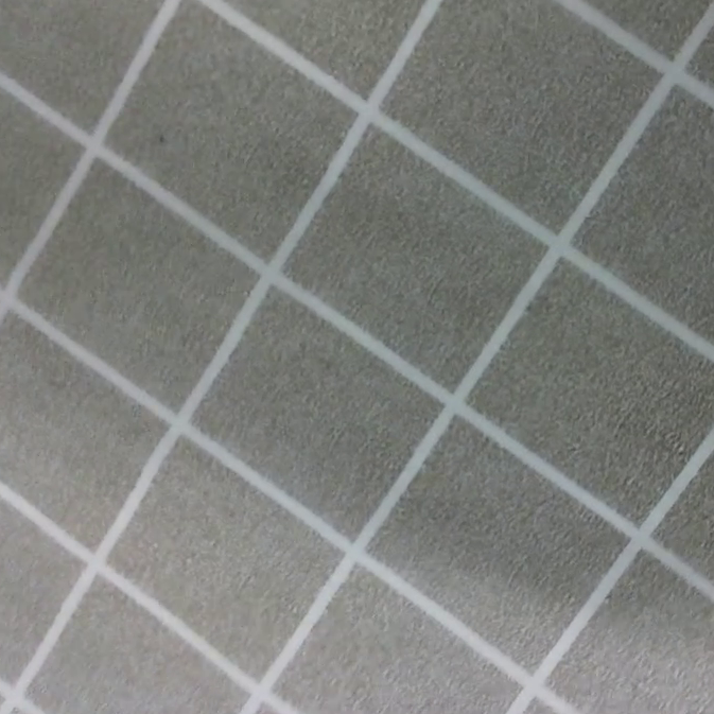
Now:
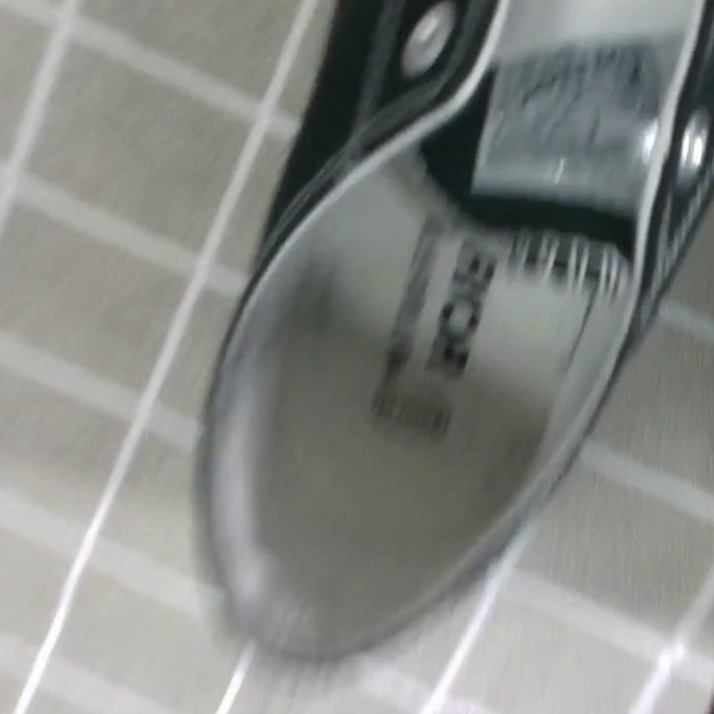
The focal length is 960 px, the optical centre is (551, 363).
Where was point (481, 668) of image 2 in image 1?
out of view
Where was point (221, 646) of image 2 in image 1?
out of view
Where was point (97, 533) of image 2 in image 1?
[553, 660]
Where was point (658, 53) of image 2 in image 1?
out of view
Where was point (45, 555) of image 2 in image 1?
[486, 673]
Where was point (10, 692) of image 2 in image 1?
out of view
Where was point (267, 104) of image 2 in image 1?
out of view
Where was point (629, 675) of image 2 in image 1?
out of view
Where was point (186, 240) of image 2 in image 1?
out of view
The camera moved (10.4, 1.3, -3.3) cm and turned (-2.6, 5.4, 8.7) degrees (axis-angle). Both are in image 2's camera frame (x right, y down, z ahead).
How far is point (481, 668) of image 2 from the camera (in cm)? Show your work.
In image 1: out of view, so can't triangulate
Depth by eye ≈ 24.4 cm
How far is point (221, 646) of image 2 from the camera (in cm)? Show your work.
In image 1: out of view, so can't triangulate
Depth by eye ≈ 24.7 cm
